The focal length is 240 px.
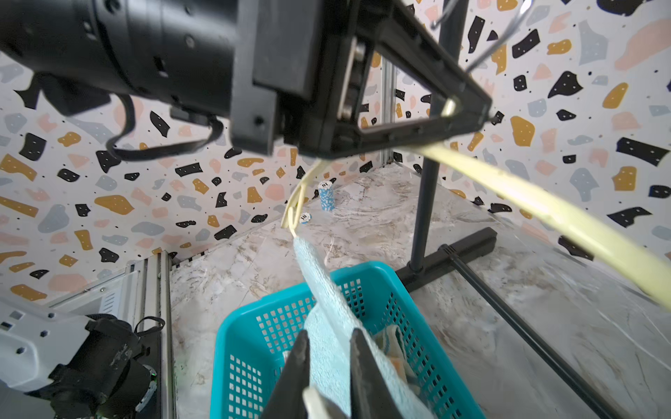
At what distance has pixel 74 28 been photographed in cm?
8.2

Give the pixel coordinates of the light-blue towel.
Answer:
[323,284]

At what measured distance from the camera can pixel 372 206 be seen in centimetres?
63.6

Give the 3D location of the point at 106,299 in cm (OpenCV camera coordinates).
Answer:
(-48.4, 18.4, 50.7)

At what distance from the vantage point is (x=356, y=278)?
14.44 inches

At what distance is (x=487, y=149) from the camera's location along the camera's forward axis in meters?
0.544

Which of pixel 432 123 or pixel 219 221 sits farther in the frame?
pixel 219 221

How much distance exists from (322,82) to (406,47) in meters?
0.040

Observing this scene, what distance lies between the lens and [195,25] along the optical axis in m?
0.080

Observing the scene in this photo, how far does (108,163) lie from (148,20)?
0.548 m

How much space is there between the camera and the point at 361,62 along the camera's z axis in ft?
0.306

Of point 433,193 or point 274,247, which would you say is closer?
point 433,193

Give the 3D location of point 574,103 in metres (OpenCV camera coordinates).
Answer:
(0.412, -0.165, 0.396)

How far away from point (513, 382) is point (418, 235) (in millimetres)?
221

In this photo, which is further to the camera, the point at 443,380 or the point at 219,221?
the point at 219,221

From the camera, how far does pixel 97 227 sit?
50.7cm

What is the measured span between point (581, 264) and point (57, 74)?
713mm

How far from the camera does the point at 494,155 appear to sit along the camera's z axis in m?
0.536
